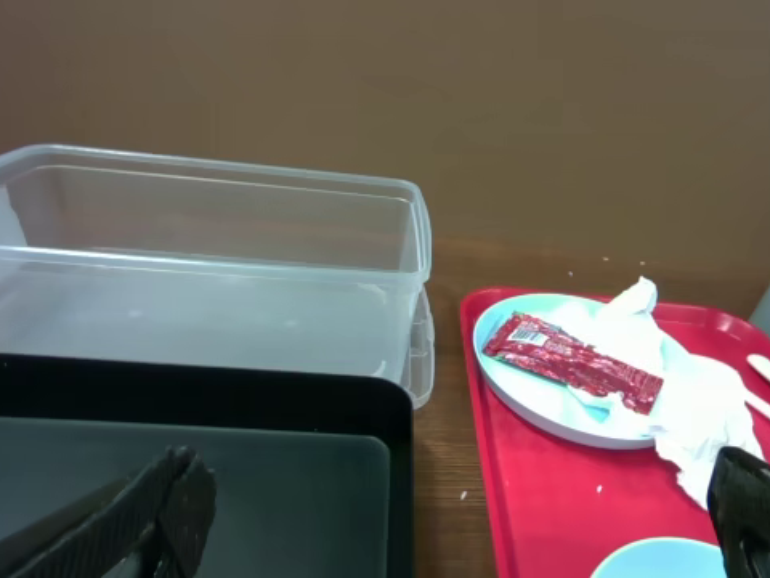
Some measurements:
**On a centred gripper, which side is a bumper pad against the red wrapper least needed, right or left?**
left

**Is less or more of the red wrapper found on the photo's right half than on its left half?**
more

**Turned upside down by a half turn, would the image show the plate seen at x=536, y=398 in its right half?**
no

